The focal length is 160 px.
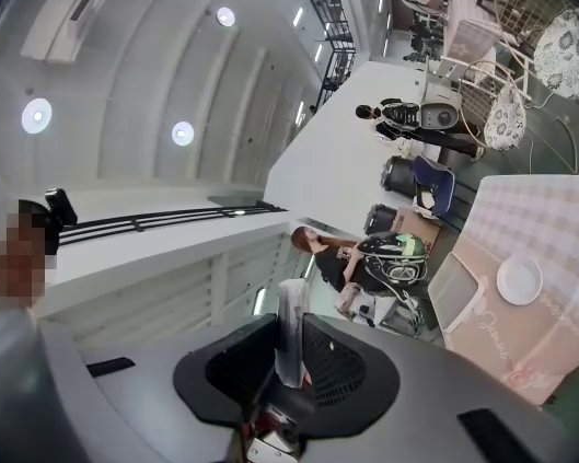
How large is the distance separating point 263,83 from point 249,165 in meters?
3.00

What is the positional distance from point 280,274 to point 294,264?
2.751ft

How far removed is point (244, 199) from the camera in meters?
4.80

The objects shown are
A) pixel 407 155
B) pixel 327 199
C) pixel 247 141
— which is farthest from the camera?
pixel 247 141

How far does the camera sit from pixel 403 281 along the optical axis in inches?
30.13

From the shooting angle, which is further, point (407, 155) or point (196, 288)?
point (407, 155)

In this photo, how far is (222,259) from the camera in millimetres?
1708

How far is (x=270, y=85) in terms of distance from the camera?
487.3cm

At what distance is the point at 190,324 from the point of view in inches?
70.17

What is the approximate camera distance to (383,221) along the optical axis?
84.60 inches

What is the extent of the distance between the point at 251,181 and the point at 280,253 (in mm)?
3864

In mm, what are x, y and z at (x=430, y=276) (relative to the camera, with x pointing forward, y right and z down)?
(1552, 1648, 516)

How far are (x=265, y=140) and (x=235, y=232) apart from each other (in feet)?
17.98

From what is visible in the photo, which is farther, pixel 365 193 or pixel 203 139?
pixel 203 139

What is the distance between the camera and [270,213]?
9.125ft

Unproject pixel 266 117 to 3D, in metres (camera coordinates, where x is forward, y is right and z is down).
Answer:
(5.454, -0.847, -4.253)

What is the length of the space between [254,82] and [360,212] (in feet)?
17.54

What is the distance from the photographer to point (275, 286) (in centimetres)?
374.3

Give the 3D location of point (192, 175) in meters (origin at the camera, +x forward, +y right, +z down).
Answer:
(4.129, -2.730, -1.581)

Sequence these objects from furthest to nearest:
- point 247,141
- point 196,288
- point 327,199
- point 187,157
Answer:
point 247,141 → point 187,157 → point 327,199 → point 196,288

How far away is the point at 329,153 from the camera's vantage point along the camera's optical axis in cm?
293.2

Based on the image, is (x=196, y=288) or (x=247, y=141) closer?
(x=196, y=288)

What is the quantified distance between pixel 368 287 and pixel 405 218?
4.880ft
